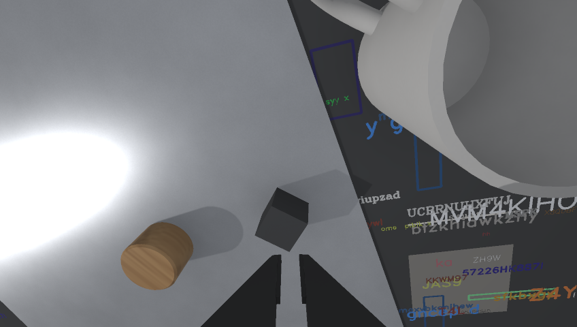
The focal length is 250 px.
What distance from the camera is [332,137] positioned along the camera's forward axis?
150 mm

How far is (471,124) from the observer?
0.11 meters

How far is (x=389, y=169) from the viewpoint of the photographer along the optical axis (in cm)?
15.6

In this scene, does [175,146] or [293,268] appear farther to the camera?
[293,268]

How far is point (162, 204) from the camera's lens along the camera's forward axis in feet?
0.59

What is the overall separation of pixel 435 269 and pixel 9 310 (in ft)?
1.28

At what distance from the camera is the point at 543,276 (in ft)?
0.57

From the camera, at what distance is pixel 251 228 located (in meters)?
0.18

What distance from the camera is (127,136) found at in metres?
0.16

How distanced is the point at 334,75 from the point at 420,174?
3.18 inches

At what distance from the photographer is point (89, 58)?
147 mm

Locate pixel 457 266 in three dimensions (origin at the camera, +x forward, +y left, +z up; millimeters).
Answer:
(177, -120, -72)

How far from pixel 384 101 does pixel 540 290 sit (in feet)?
0.65

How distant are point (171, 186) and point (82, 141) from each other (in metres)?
0.06

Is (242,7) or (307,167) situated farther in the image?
(307,167)

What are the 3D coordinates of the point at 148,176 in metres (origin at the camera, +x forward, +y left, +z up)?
(0.172, 0.097, -0.009)

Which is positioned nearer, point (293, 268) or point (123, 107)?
point (123, 107)

